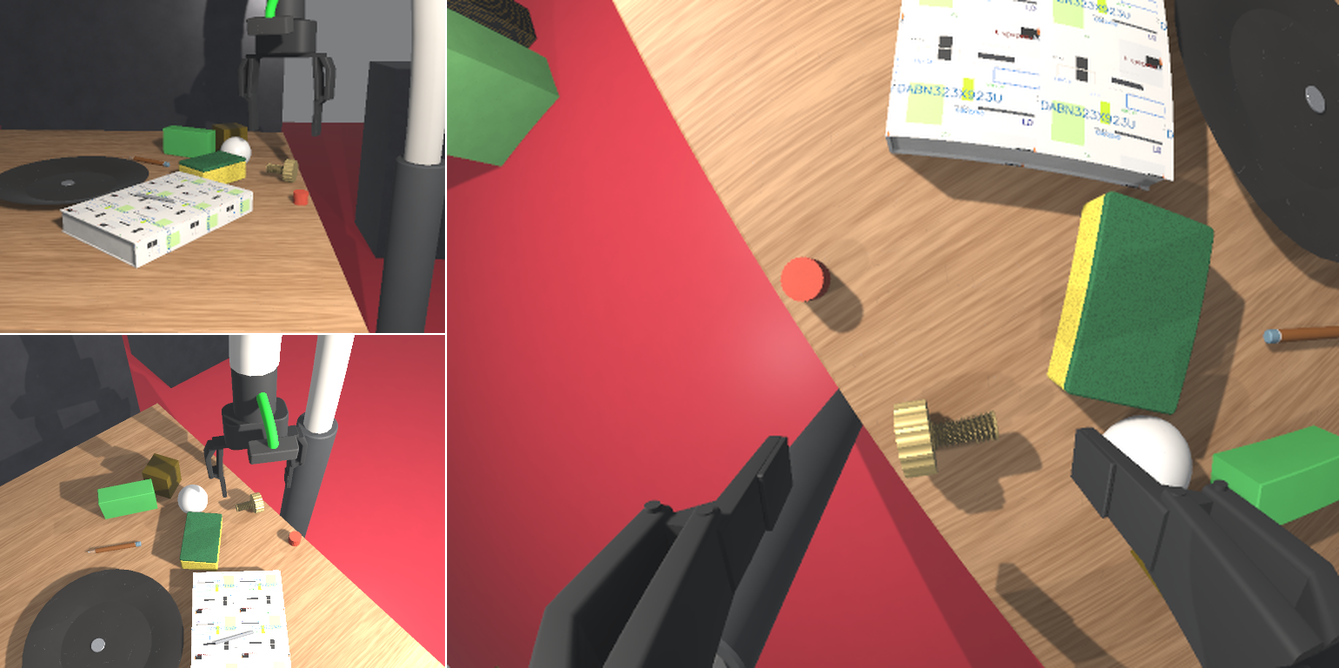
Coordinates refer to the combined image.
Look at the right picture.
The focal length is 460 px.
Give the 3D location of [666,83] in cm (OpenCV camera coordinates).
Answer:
(-14.4, -15.8, 23.3)

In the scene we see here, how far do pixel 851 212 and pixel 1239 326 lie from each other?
0.24m

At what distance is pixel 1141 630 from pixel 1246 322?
0.23 meters

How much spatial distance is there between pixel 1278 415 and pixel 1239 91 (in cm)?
21.6

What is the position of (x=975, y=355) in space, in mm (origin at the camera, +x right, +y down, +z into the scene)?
(44, 11, 237)

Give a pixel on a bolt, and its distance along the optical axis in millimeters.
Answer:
(920,441), 205 millimeters

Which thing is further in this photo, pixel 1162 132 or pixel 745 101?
pixel 745 101

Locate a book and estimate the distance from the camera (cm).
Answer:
[1035, 72], 19.1 cm

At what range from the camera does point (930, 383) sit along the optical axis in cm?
24.1

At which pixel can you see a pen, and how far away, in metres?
(1303, 335), 0.211 metres

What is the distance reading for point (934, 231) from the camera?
0.761ft

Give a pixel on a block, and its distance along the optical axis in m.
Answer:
(1291, 471), 0.181 m

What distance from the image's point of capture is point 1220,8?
191 millimetres

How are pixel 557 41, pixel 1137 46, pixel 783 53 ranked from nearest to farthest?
pixel 1137 46 → pixel 783 53 → pixel 557 41

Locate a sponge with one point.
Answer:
(1131, 304)

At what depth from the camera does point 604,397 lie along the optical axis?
114.4cm

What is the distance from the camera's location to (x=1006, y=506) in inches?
9.65

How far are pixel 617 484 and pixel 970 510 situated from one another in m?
1.33

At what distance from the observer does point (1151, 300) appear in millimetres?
191

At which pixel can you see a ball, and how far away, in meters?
(1154, 447), 0.187 meters

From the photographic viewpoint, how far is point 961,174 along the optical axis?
0.23m

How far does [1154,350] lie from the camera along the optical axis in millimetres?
193
